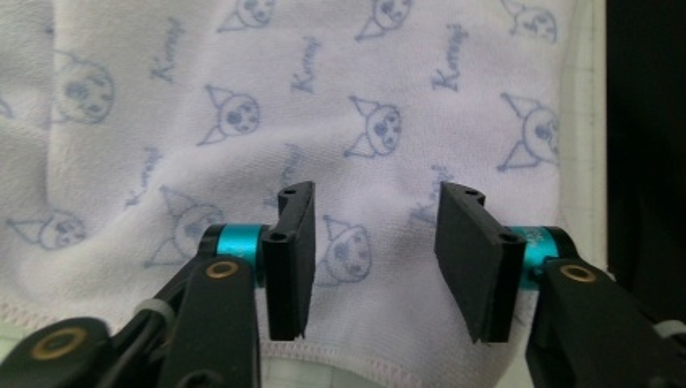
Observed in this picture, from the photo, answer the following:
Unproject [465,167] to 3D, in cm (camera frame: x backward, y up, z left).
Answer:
(-12.9, 1.0, -4.5)

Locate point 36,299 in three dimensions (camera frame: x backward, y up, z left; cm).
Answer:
(-12.1, -3.7, 10.7)

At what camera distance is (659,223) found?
10.10 inches

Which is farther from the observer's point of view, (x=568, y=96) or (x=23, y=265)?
(x=568, y=96)

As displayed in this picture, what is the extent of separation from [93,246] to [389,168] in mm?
111

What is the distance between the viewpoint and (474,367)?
10.0 cm

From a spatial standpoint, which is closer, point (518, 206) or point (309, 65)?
point (518, 206)

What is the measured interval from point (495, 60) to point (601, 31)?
5.9cm

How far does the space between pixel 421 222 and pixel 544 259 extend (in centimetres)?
4.7

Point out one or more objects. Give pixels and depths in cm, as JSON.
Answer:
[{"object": "towel", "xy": [340, 122], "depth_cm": 13.8}]

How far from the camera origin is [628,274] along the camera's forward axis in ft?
0.830

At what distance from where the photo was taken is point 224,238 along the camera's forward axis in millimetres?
84

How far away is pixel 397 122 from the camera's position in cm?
13.8

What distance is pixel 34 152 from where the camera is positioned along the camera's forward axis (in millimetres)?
136

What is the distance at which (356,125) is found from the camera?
0.137 metres

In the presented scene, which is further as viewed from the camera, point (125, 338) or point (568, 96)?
point (568, 96)

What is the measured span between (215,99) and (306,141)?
1.67 inches

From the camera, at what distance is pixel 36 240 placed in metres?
0.130
